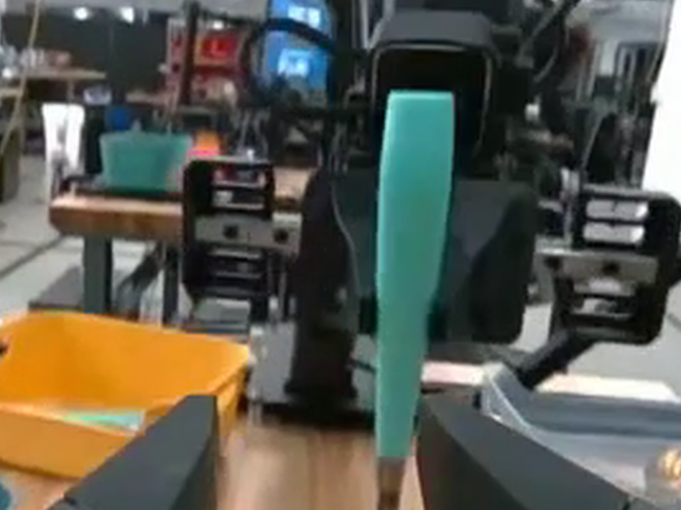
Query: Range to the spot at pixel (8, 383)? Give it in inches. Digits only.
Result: 25.4
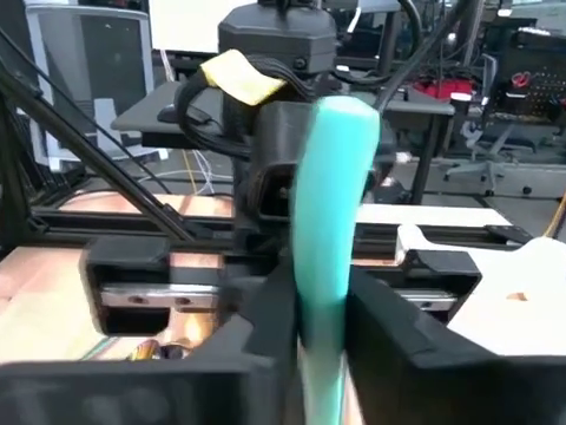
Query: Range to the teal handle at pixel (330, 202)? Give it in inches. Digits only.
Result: 3.0
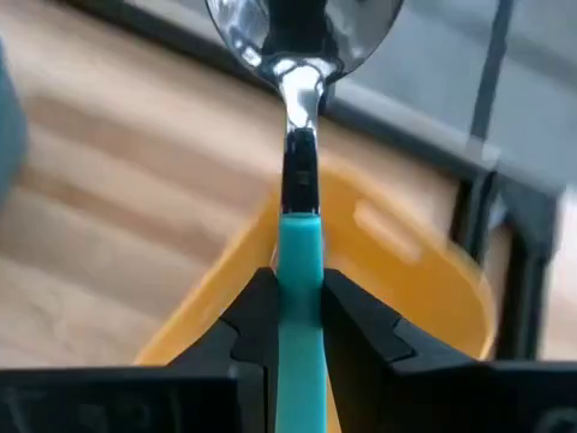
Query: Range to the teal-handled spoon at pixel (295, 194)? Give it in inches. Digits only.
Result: 3.9
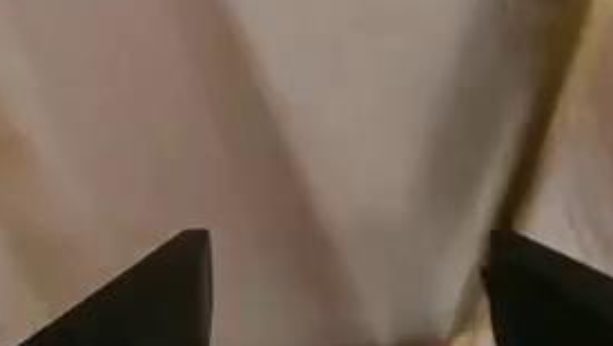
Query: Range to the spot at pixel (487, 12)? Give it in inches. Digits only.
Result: 4.2
